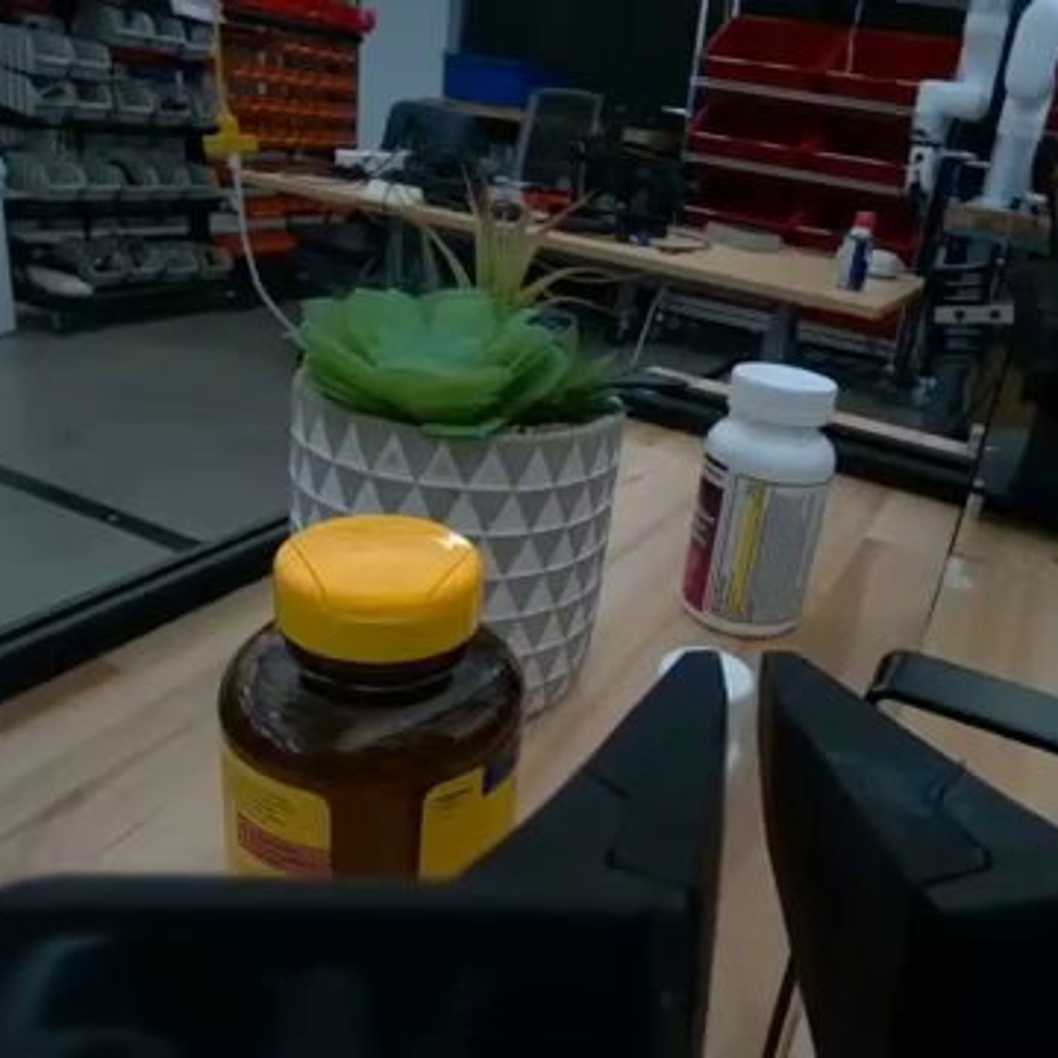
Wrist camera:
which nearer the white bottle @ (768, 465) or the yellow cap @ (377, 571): the yellow cap
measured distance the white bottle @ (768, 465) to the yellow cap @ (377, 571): 27 centimeters
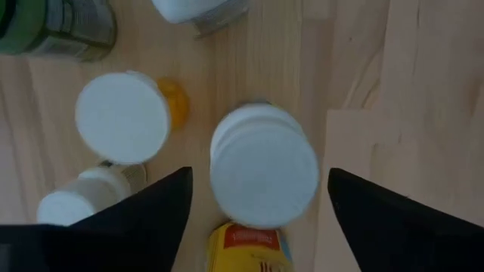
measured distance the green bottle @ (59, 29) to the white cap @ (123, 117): 6 centimeters
